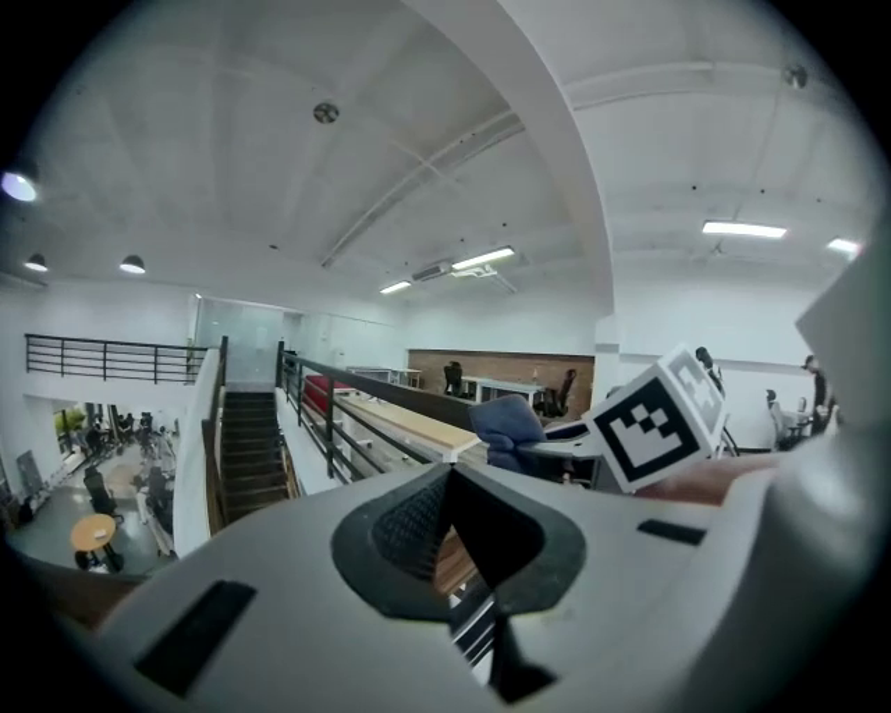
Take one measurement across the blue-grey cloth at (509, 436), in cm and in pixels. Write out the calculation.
Actual span ≈ 7.4 cm
Edge pixels: (488, 446), (539, 424)
Span in pixels = √((539 − 488)² + (446 − 424)²) = 56 px
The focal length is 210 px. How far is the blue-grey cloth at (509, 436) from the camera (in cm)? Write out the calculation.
Distance from the camera = focal length × actual span / span in pixels = 210 × 7.4 / 56 = 27.8 cm
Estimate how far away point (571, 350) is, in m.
3.841
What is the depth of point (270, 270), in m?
4.194
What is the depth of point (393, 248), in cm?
421.3
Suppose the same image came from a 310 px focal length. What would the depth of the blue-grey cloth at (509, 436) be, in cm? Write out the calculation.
Distance from the camera = focal length × actual span / span in pixels = 310 × 7.4 / 56 = 41.0 cm
